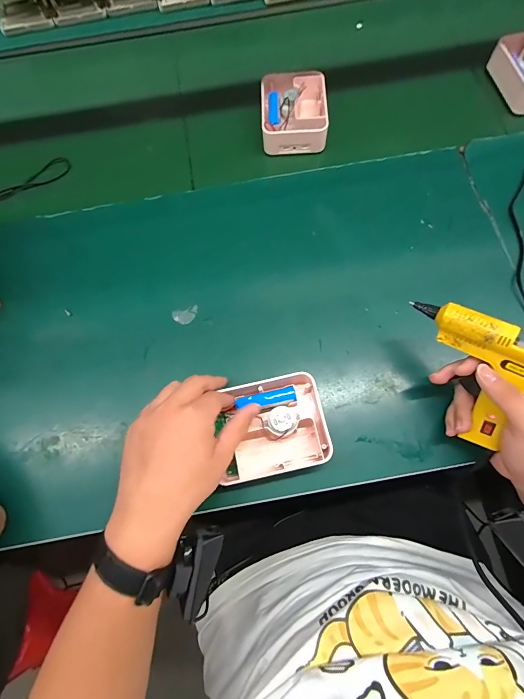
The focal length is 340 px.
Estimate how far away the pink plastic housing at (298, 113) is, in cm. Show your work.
Edge pixels: (294, 72), (294, 154)
Actual size ≈ 13.0 cm
Size in pixels = 154 - 72 = 82 px
Depth = focal length × actual size / size in pixels = 340 × 13.0 / 82 = 53.9 cm
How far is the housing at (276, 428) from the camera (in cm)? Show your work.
Edge pixels: (222, 478), (332, 452)
Actual size ≈ 12.6 cm
Size in pixels = √((332 - 222)² + (478 - 452)²) = 113 px
Depth = focal length × actual size / size in pixels = 340 × 12.6 / 113 = 37.9 cm
